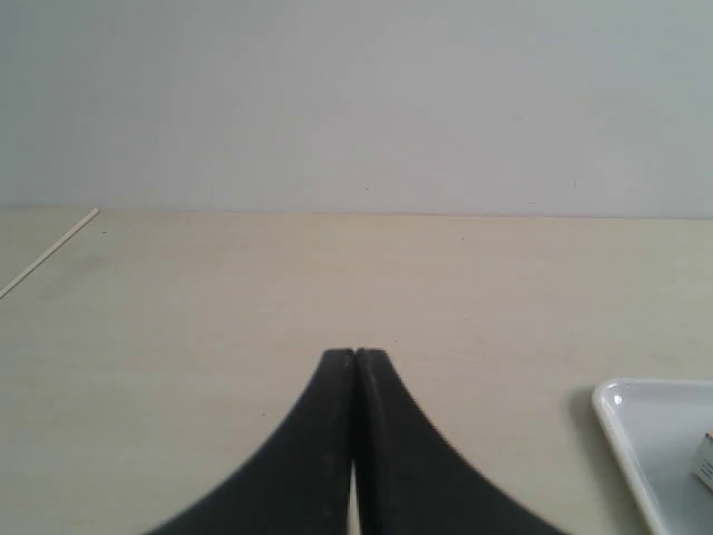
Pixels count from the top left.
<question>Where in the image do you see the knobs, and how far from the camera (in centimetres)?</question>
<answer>I don't see any knobs in this image.</answer>
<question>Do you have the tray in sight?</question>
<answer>yep</answer>
